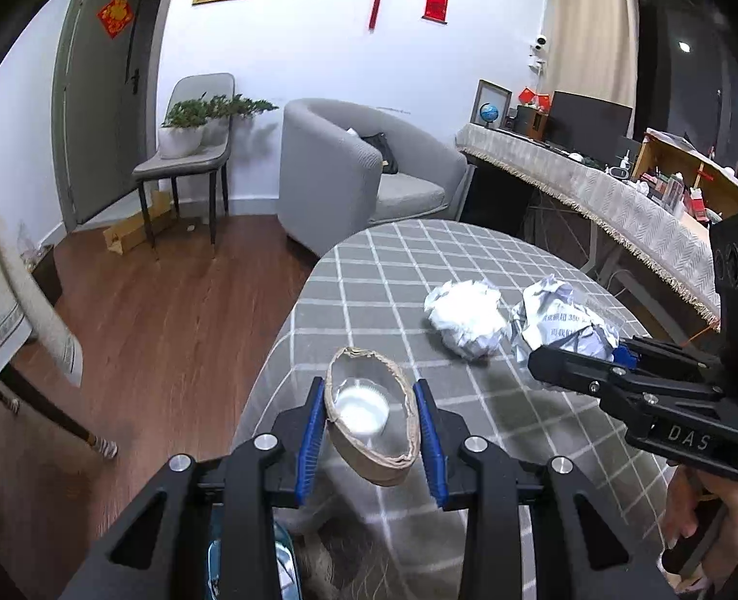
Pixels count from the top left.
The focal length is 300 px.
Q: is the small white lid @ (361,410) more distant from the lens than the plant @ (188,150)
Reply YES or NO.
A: NO.
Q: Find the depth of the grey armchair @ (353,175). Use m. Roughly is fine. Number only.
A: 0.82
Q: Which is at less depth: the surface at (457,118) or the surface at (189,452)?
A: surface at (189,452)
